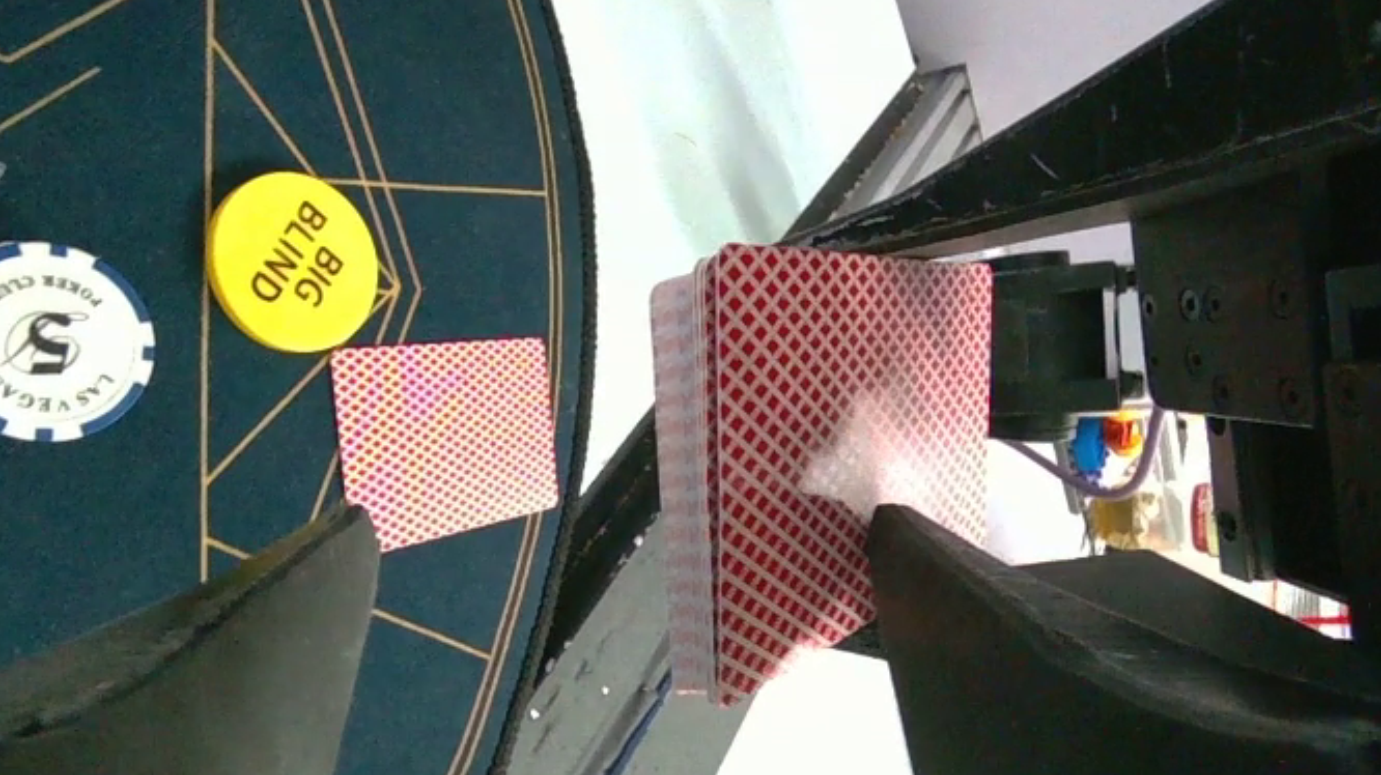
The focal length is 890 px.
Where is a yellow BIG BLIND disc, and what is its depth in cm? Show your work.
Position in the image: (293, 262)
Edges: (295, 173), (295, 353)
Apparent size = 353 - 173 = 180 px
Physical size ≈ 5.0 cm
Distance from the camera = focal length · physical size / apparent size = 890 · 5.0 / 180 = 24.7 cm
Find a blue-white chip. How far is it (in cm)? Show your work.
Position in the image: (30, 340)
Edges: (24, 243), (24, 440)
Apparent size = 440 - 243 = 197 px
Physical size ≈ 3.9 cm
Distance from the camera = focal length · physical size / apparent size = 890 · 3.9 / 197 = 17.6 cm
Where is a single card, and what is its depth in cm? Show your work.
Position in the image: (444, 440)
Edges: (438, 343), (454, 533)
Apparent size = √((454 - 438)² + (533 - 343)²) = 191 px
Physical size ≈ 6.3 cm
Distance from the camera = focal length · physical size / apparent size = 890 · 6.3 / 191 = 29.4 cm
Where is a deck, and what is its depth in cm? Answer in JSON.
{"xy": [822, 454], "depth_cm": 13.7}
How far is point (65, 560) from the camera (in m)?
0.208
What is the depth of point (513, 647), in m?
0.314
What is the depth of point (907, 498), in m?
0.158
